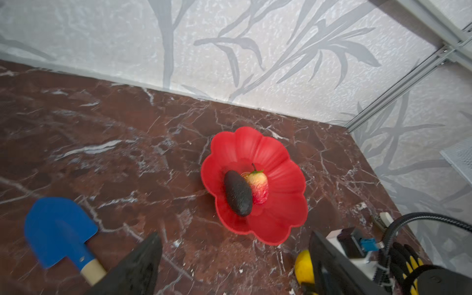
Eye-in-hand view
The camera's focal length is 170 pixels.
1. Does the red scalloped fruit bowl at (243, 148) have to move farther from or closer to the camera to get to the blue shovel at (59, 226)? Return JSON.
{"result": "closer"}
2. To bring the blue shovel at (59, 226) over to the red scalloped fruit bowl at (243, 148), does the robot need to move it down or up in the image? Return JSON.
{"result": "up"}
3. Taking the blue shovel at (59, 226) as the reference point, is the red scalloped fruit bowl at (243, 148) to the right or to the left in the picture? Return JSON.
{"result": "right"}
